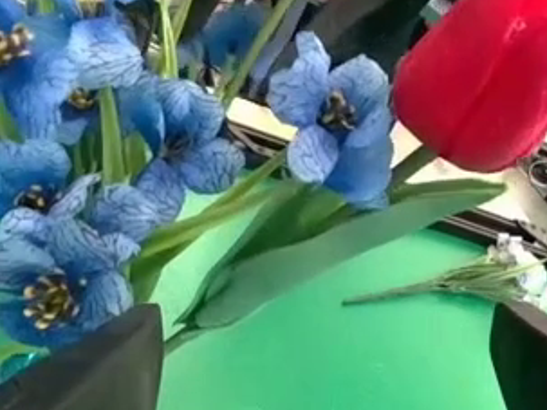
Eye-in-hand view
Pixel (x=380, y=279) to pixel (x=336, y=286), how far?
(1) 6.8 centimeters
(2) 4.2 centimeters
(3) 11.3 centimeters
(1) 6.8 centimeters
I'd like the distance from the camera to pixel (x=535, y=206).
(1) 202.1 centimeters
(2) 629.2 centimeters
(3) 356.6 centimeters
(3) 356.6 centimeters
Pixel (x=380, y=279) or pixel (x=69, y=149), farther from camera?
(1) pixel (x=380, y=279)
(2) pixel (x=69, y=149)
(1) pixel (x=380, y=279)
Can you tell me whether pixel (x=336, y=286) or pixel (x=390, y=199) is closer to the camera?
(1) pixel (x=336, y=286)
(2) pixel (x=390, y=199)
(2) pixel (x=390, y=199)
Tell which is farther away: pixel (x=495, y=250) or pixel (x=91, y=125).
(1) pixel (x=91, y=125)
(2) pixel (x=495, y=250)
(2) pixel (x=495, y=250)
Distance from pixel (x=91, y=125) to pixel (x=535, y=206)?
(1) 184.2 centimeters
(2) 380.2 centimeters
(2) 380.2 centimeters
